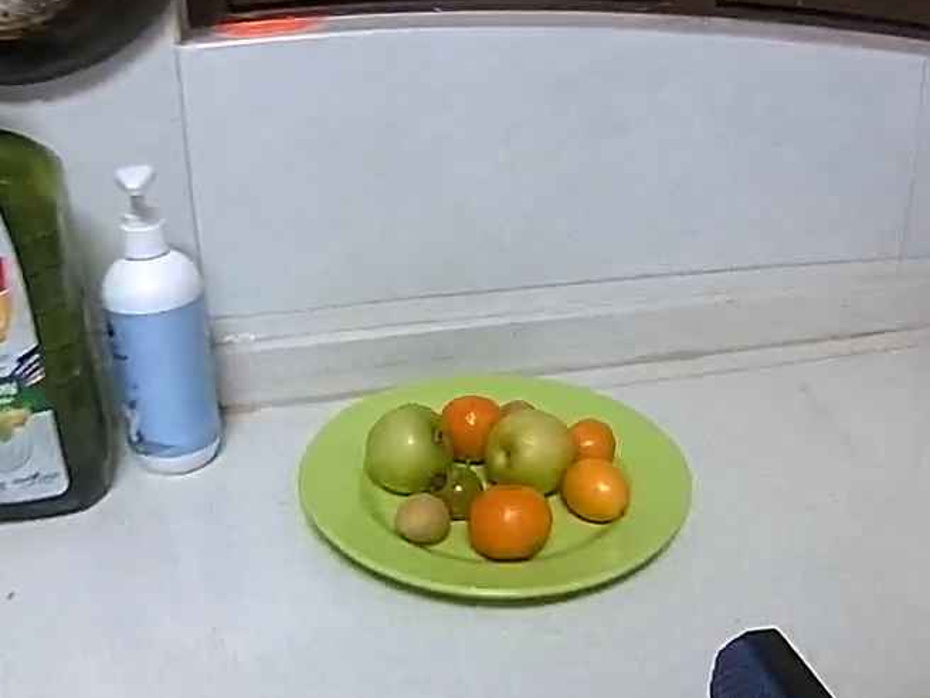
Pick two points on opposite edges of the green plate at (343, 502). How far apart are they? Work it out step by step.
Physical size ~ 21.9 cm
Edges: (299, 488), (691, 488)
Size in pixels = 691 - 299 = 392 px
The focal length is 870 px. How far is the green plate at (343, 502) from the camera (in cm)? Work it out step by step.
Depth = focal length * physical size / size in pixels = 870 * 21.9 / 392 = 48.6 cm
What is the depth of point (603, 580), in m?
0.40
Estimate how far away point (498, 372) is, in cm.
62.6
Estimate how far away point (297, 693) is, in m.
0.37
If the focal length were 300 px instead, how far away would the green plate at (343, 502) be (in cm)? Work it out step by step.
Depth = focal length * physical size / size in pixels = 300 * 21.9 / 392 = 16.8 cm
